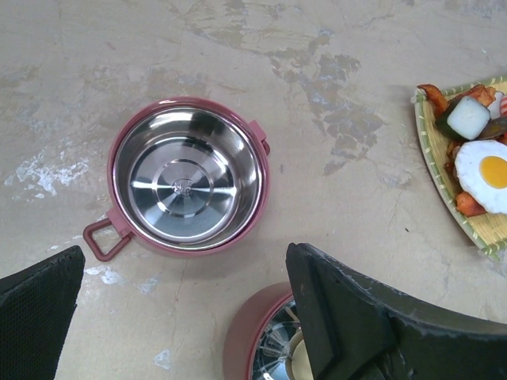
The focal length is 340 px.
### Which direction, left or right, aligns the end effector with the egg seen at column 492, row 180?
Right

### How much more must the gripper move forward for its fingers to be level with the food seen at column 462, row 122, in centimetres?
About 24.8 cm

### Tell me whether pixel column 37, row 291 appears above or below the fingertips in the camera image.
Below

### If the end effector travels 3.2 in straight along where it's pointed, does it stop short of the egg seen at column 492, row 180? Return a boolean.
True

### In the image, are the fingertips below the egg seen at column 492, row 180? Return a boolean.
True

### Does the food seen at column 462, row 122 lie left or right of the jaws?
Right

